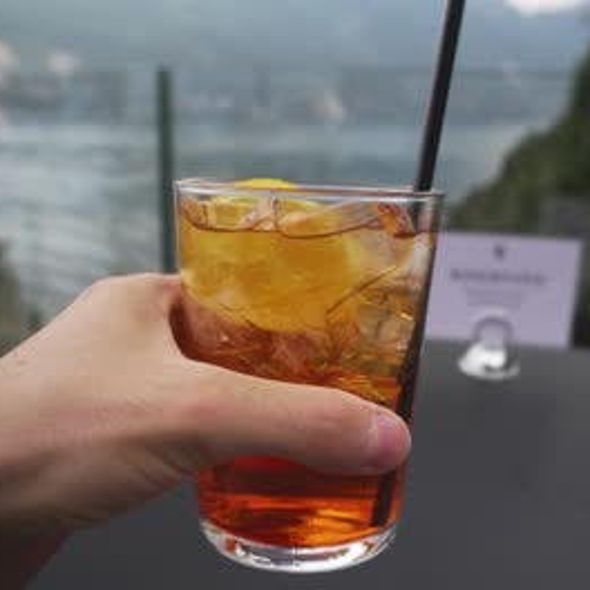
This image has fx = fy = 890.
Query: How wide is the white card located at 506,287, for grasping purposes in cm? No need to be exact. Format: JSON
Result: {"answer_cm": 9}
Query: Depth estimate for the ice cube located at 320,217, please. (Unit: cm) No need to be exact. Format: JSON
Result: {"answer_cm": 29}
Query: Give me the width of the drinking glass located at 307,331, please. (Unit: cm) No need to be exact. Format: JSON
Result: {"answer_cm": 8}
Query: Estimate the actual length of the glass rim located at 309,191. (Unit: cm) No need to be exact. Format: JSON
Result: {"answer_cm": 9}
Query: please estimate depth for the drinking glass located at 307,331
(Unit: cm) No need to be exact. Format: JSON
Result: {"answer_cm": 30}
